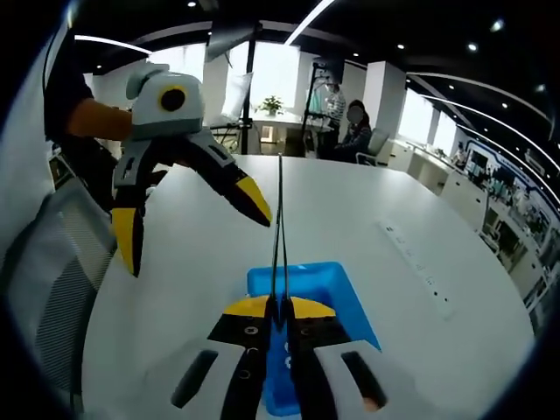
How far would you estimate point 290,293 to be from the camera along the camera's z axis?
237 mm

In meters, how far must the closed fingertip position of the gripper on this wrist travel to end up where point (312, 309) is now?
0.04

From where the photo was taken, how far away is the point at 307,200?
46.0 centimetres

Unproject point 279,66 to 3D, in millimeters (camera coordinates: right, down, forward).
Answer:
(-34, -3158, 3053)

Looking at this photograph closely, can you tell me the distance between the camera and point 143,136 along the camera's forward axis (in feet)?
0.42

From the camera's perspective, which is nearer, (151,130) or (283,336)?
(151,130)

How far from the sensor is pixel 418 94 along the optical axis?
3184mm

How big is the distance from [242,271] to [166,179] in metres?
0.40

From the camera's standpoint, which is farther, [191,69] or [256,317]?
[191,69]

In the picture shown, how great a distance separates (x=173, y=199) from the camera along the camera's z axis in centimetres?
39.6

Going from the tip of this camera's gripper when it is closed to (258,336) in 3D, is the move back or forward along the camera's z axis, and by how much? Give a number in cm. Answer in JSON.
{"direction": "back", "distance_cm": 6.2}

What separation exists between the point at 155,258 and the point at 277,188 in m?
0.35

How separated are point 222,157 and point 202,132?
0.04m

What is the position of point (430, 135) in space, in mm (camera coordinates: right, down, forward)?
(4393, -2312, 3719)

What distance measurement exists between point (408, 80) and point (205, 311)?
5578 millimetres

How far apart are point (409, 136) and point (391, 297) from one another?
524.3cm

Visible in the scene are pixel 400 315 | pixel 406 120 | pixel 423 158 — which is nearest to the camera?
pixel 400 315

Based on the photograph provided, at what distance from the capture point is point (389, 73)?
8.433ft

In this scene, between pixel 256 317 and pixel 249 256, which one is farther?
pixel 249 256

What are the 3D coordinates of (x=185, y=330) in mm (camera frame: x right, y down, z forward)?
(-116, 142, 171)

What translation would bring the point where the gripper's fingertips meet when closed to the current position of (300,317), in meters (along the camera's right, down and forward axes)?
(0.006, -0.010, -0.043)

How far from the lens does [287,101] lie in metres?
3.51

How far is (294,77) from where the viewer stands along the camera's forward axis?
127.45 inches

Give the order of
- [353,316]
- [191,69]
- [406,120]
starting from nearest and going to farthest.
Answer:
[353,316], [191,69], [406,120]

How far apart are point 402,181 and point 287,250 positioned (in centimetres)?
76.0

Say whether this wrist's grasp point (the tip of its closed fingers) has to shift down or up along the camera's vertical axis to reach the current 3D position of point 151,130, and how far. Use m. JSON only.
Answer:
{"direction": "up", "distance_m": 0.140}

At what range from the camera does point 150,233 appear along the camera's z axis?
0.29m
